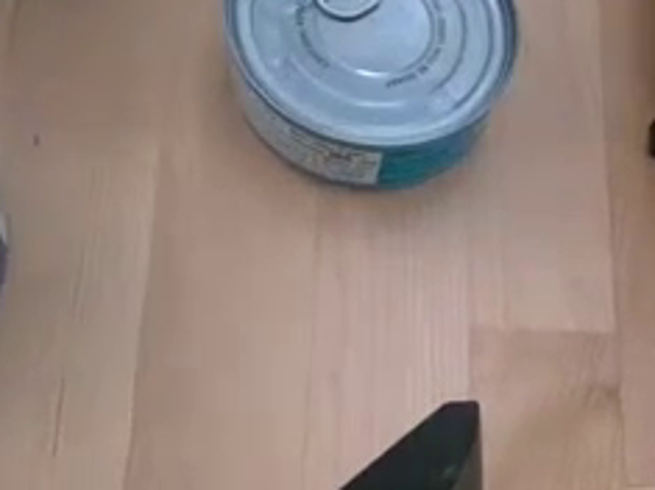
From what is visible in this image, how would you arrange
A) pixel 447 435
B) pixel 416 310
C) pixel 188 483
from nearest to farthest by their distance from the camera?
pixel 447 435 → pixel 188 483 → pixel 416 310

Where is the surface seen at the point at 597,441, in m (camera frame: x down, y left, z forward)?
(0.059, -0.081, 0.262)

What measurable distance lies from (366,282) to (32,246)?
0.305 ft

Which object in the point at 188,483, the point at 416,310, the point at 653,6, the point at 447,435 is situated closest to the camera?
the point at 447,435

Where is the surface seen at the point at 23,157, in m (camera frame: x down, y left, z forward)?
(-0.025, 0.084, 0.283)

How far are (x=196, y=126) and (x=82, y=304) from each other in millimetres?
63

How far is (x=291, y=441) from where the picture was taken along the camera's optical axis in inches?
10.15

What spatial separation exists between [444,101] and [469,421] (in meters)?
0.178

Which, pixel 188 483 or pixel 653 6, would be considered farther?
pixel 653 6

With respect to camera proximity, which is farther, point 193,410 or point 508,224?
point 508,224

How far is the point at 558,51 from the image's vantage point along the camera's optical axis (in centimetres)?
30.8

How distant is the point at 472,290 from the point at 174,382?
0.294 feet

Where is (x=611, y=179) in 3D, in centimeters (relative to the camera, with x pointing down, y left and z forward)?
(-2.2, -9.4, 29.2)

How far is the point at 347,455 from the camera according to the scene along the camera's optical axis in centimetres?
25.7

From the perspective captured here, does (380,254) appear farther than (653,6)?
No

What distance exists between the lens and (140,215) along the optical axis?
0.279 m

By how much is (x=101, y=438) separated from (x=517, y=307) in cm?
12.3

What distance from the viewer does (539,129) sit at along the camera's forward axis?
0.975 ft

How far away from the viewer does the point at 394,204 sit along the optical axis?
0.285 m

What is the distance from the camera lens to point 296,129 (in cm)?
26.5

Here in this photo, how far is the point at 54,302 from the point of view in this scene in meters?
0.268

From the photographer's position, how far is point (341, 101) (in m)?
0.263

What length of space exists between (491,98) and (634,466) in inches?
4.63
